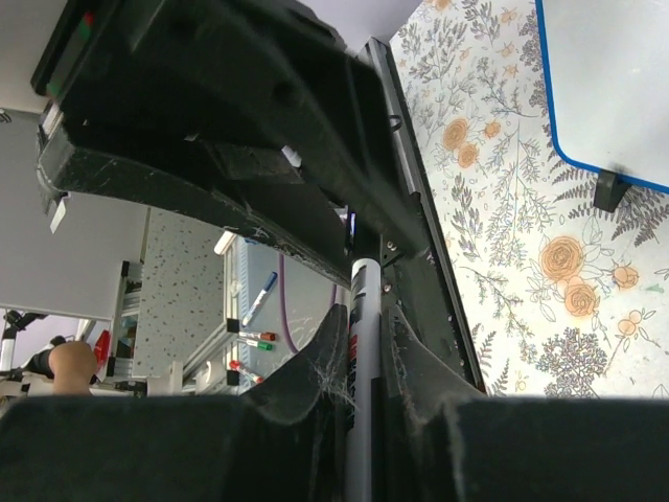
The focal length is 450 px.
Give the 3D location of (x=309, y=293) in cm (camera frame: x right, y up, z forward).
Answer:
(-3.7, -6.7, 72.0)

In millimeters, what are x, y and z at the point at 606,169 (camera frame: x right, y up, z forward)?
(207, 62, 327)

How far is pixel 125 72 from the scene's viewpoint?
135 millimetres

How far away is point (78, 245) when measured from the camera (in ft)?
7.53

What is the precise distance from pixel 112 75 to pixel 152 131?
0.02 metres

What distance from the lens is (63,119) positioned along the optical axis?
0.456ft

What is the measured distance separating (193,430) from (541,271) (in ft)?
1.35

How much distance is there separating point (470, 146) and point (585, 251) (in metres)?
0.19

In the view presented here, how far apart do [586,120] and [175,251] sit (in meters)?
2.42

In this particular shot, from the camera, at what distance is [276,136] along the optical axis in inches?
5.71

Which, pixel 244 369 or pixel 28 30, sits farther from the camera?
pixel 244 369

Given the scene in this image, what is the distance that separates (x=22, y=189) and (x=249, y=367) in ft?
6.52

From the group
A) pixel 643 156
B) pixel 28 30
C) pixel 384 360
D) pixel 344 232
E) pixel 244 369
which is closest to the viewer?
pixel 384 360

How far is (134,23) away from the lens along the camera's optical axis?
11.7 cm

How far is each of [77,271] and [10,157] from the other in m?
0.62

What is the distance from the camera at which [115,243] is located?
2.39 meters

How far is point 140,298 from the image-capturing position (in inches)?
90.22

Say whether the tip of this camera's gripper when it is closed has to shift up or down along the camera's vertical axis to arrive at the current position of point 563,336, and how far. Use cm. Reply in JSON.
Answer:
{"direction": "down", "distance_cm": 5.1}

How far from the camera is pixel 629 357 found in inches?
12.49

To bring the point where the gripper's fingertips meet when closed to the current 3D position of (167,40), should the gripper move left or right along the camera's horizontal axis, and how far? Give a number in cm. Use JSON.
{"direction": "left", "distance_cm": 5.3}

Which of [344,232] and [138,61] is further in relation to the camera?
[344,232]

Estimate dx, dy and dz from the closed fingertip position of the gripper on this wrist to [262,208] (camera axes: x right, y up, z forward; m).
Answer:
(-0.037, 0.036, 0.021)

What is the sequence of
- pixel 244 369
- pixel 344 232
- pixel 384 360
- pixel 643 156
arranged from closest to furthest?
pixel 384 360, pixel 344 232, pixel 643 156, pixel 244 369

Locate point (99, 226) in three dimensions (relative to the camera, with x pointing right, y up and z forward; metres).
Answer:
(-1.182, 0.124, 2.376)

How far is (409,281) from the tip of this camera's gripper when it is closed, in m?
0.40

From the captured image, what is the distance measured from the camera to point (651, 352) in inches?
12.03

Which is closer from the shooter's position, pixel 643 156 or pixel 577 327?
pixel 643 156
